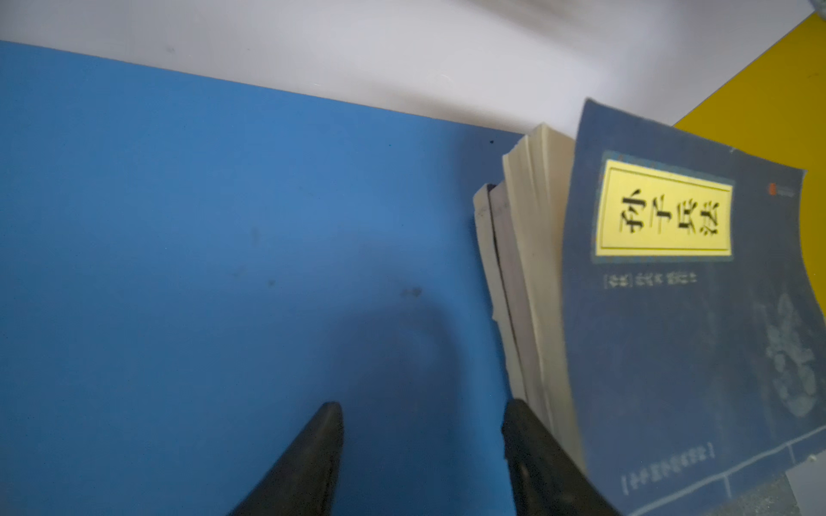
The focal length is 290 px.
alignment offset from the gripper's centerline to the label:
right by 9.3 cm, up by 5.1 cm
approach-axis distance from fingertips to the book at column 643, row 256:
3.1 cm
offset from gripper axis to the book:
right by 8.3 cm, up by 3.9 cm
